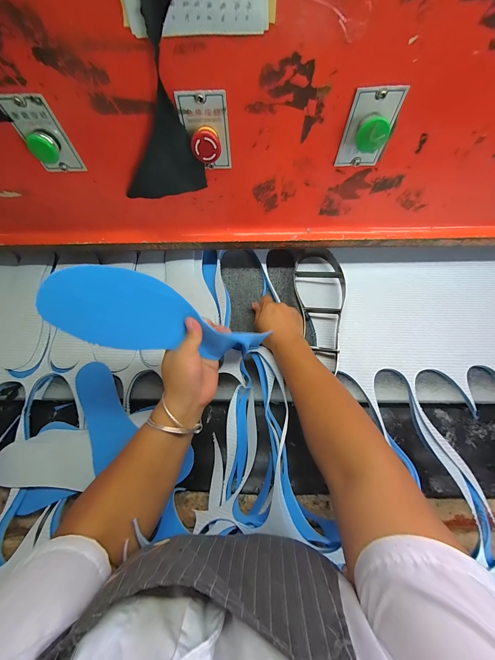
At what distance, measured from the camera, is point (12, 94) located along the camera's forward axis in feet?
0.935

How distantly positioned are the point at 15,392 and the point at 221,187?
509mm

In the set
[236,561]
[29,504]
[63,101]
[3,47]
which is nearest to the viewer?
[236,561]

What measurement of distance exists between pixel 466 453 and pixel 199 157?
0.630 metres

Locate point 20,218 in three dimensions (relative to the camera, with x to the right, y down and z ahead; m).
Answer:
(-0.407, -0.200, 0.448)

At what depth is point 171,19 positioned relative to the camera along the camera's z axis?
0.234 metres

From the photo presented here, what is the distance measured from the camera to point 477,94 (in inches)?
11.65

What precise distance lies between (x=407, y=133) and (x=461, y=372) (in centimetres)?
39.4

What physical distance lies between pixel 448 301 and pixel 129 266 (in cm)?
66.7

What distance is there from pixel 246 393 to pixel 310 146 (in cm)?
39.0

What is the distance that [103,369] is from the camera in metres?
0.448

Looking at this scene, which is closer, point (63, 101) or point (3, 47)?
point (3, 47)

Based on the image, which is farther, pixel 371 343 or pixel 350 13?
pixel 371 343

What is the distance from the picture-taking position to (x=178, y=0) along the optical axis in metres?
0.224

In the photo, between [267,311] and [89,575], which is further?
[267,311]

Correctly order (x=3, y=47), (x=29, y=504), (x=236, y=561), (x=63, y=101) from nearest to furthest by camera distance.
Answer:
(x=236, y=561) < (x=3, y=47) < (x=63, y=101) < (x=29, y=504)

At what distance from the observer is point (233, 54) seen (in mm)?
260

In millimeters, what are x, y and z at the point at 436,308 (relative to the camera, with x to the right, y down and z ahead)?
(383, -44, 505)

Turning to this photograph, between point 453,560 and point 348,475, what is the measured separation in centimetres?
9.9

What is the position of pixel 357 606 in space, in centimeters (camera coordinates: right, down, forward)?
(7.9, 19.9, 17.9)

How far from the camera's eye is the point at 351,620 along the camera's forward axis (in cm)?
17.0

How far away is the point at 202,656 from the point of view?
0.151 m

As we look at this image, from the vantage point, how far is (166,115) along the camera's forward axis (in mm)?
297
